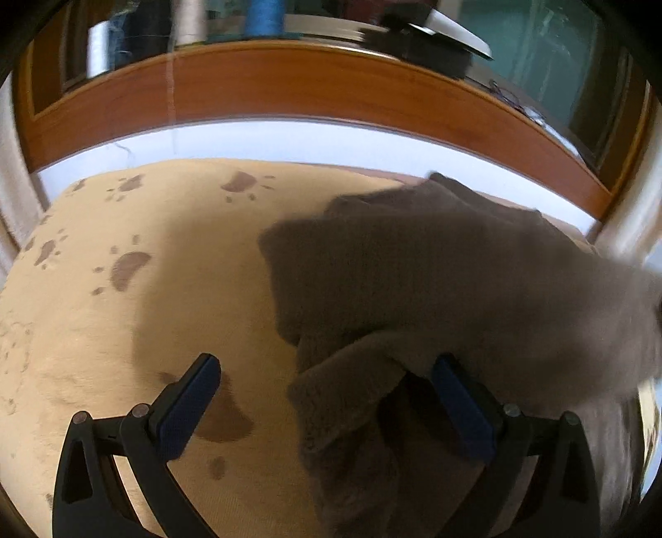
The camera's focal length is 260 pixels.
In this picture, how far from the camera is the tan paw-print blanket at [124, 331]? 13.2 cm
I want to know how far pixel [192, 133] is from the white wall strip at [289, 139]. 13.9 cm
